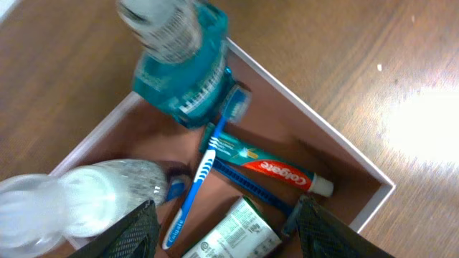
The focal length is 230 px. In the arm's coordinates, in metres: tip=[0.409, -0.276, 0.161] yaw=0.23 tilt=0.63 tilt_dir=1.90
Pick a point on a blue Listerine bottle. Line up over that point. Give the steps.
Blue Listerine bottle: at (183, 79)
Where the gripper would land: (239, 185)
Error right in the picture ≈ -0.030 m
Error up in the picture ≈ 0.071 m
Picture right, in the arm's axes = (cos(yaw), sin(yaw)) = (cos(0.23), sin(0.23)) = (0.974, 0.228)
Picture up, in the arm's axes = (-sin(yaw), cos(yaw)) = (-0.228, 0.974)
Move = error right × picture right + error up × picture up = -0.030 × (0.974, 0.228) + 0.071 × (-0.228, 0.974) = (-0.045, 0.062) m
Target = tip + move = (0.409, -0.276) + (-0.045, 0.062) = (0.364, -0.214) m
Length of the move = √((-0.045)² + 0.062²) = 0.077 m
Lined up before moving (within 0.02 m)? 0.077 ≥ 0.02, so no
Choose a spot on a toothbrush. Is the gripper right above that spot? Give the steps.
Toothbrush: at (238, 99)
Where the gripper would land: (239, 185)
Error right in the picture ≈ 0.000 m
Error up in the picture ≈ 0.083 m
Picture right, in the arm's axes = (cos(yaw), sin(yaw)) = (cos(0.23), sin(0.23)) = (0.974, 0.228)
Picture up, in the arm's axes = (-sin(yaw), cos(yaw)) = (-0.228, 0.974)
Move = error right × picture right + error up × picture up = 0.000 × (0.974, 0.228) + 0.083 × (-0.228, 0.974) = (-0.019, 0.081) m
Target = tip + move = (0.409, -0.276) + (-0.019, 0.081) = (0.390, -0.195) m
Length of the move = √((-0.019)² + 0.081²) = 0.083 m
Lined up (within 0.02 m)? 0.083 ≥ 0.02, so no
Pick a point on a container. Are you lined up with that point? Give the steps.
Container: at (138, 133)
Where the gripper would land: (239, 185)
Error right in the picture ≈ -0.117 m
Error up in the picture ≈ 0.057 m
Picture right, in the arm's axes = (cos(yaw), sin(yaw)) = (cos(0.23), sin(0.23)) = (0.974, 0.228)
Picture up, in the arm's axes = (-sin(yaw), cos(yaw)) = (-0.228, 0.974)
Move = error right × picture right + error up × picture up = -0.117 × (0.974, 0.228) + 0.057 × (-0.228, 0.974) = (-0.127, 0.029) m
Target = tip + move = (0.409, -0.276) + (-0.127, 0.029) = (0.282, -0.247) m
Length of the move = √((-0.127)² + 0.029²) = 0.130 m
Lined up (within 0.02 m)? 0.130 ≥ 0.02, so no
